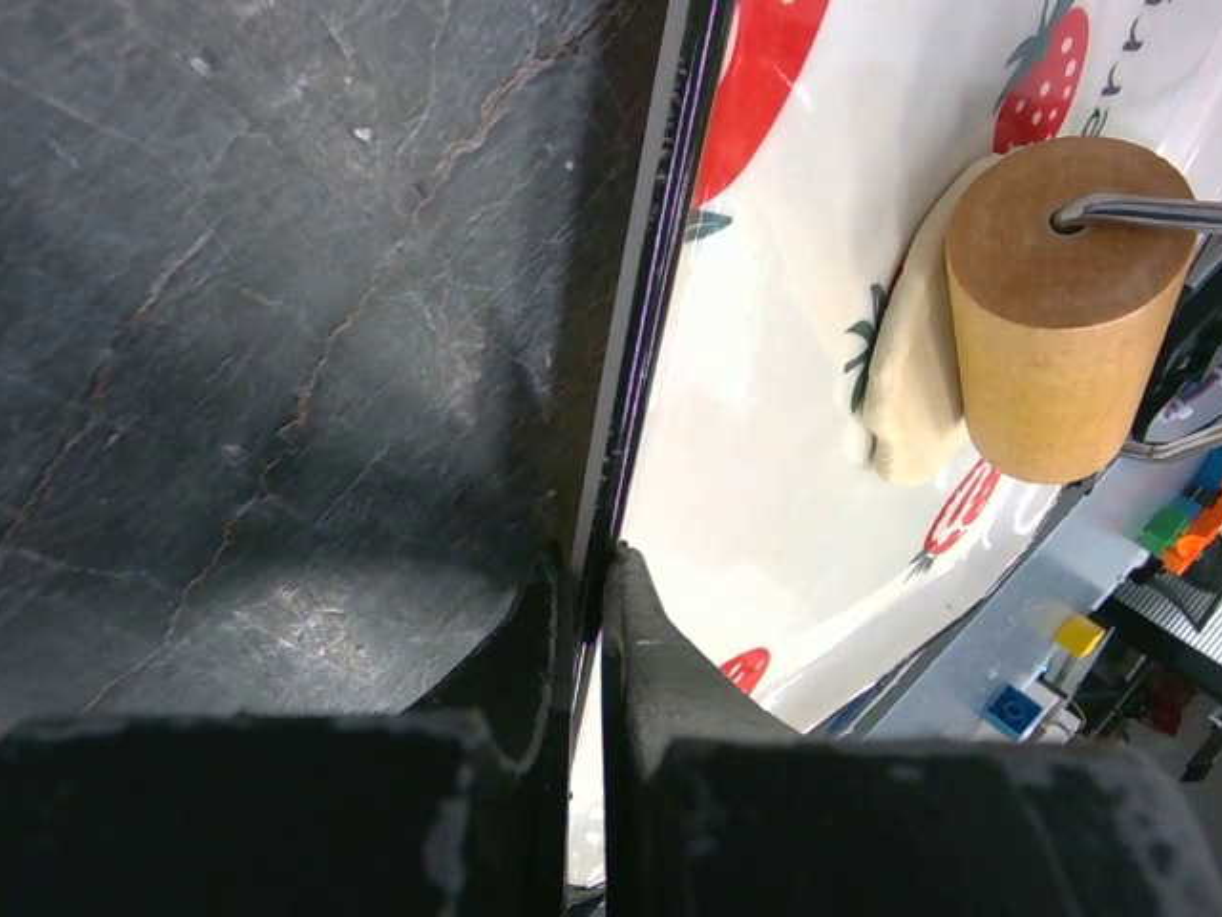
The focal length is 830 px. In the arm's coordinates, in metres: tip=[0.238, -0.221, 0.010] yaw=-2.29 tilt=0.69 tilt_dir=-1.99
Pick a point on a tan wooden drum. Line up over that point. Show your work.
Tan wooden drum: pixel (1064, 306)
Where the gripper would land: (569, 545)
Offset right in the image ≈ 0.089 m
Offset up in the image ≈ 0.034 m
Image right, in the arm's axes = (cos(yaw), sin(yaw)) = (cos(-2.29), sin(-2.29)) = (-0.659, -0.752)
Image up, in the arm's axes = (-sin(yaw), cos(yaw)) = (0.752, -0.659)
Move = offset right × image right + offset up × image up = 0.089 × (-0.659, -0.752) + 0.034 × (0.752, -0.659) = (-0.033, -0.089) m
Target = tip + move = (0.238, -0.221) + (-0.033, -0.089) = (0.205, -0.310) m
Length of the move = √((-0.033)² + (-0.089)²) = 0.095 m
Already lined up (within 0.02 m)? 0.095 ≥ 0.02, so no
